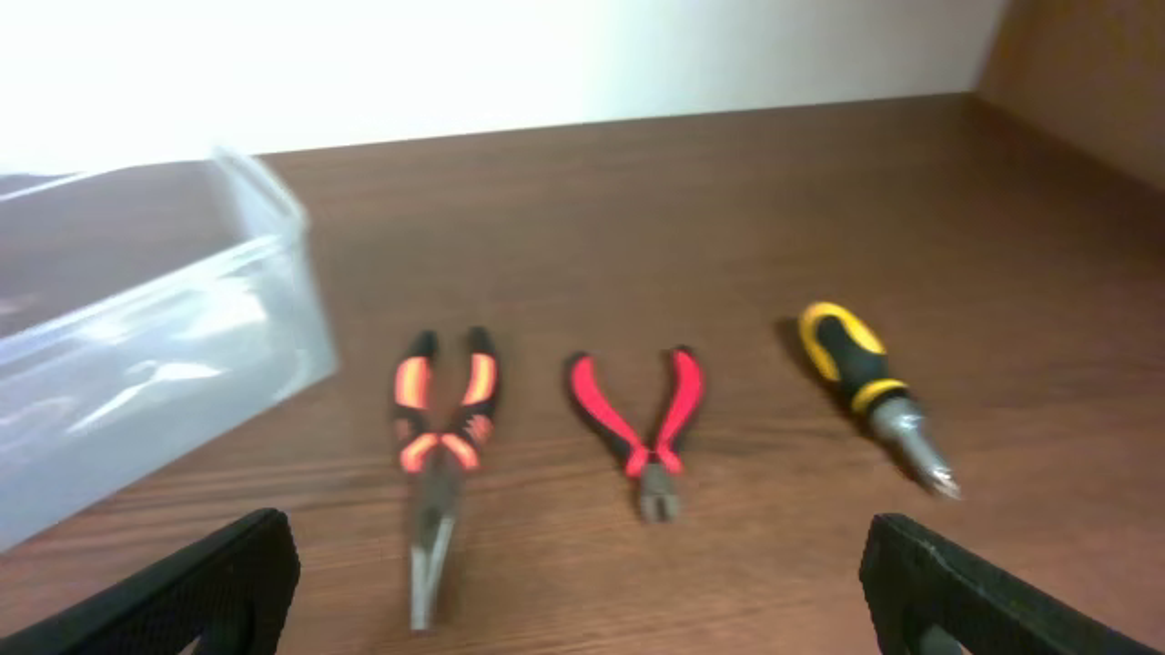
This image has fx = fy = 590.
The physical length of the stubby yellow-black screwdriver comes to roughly 113 mm.
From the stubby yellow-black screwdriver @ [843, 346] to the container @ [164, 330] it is 319 mm.
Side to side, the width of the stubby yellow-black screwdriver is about 25 mm.
